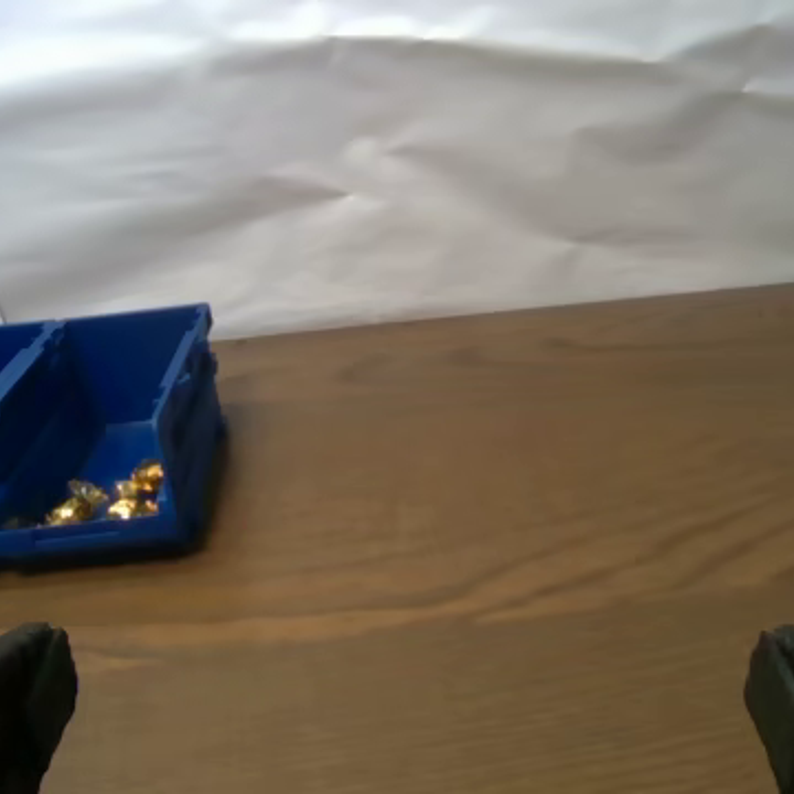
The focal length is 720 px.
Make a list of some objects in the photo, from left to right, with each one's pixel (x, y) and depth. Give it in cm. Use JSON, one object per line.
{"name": "gold wrapped candy", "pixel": [73, 510], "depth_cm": 39.9}
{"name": "gold wrapped candy", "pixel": [124, 508], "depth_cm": 39.3}
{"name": "gold wrapped candy", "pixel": [148, 477], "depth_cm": 41.9}

